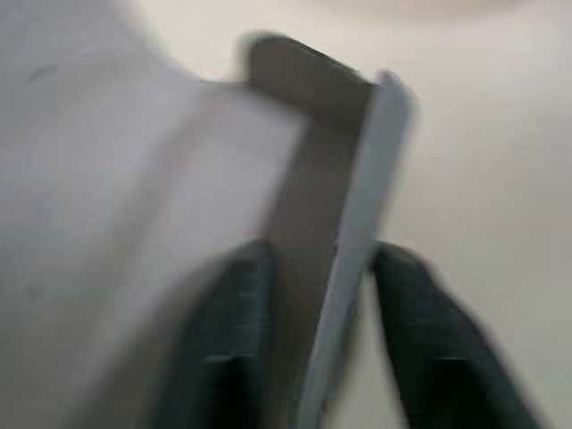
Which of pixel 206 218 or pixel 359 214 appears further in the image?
pixel 206 218

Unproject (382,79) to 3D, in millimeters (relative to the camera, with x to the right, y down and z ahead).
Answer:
(22, -33, 83)

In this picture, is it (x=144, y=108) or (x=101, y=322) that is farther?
(x=144, y=108)

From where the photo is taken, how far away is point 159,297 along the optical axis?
0.093m

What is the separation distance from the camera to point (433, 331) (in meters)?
0.065

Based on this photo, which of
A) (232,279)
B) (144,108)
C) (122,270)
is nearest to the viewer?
(232,279)

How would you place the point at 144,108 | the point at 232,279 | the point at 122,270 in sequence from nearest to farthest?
the point at 232,279 < the point at 122,270 < the point at 144,108

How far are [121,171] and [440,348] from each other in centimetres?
10.1

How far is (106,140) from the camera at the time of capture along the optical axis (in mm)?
115

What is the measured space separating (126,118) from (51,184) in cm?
3.2

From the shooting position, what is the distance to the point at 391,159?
0.296 ft

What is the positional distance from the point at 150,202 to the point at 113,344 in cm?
4.2

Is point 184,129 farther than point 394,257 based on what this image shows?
Yes

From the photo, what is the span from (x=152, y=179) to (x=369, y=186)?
0.224ft

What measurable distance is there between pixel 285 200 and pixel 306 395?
0.171ft

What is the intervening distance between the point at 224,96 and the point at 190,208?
4.6 centimetres

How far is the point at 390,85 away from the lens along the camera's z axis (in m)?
0.085

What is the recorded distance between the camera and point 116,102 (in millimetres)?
122

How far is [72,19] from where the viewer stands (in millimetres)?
140

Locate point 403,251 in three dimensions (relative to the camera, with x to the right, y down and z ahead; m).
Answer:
(0.028, 0.008, 0.087)

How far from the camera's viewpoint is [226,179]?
0.375 feet

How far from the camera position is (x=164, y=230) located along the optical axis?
10.3cm

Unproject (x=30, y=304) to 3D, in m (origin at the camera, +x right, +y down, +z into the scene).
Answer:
(-0.066, 0.022, 0.089)
